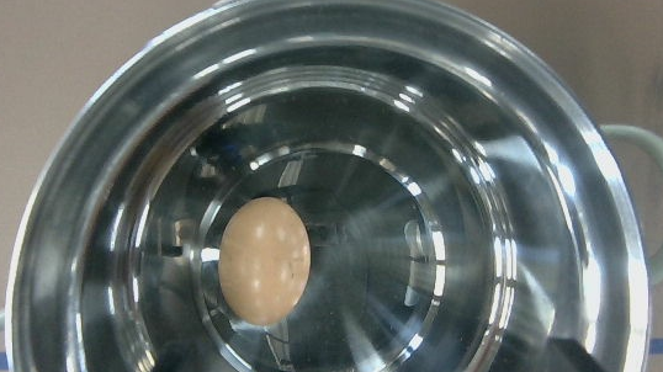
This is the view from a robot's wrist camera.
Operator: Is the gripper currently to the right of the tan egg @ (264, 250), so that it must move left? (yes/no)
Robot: yes
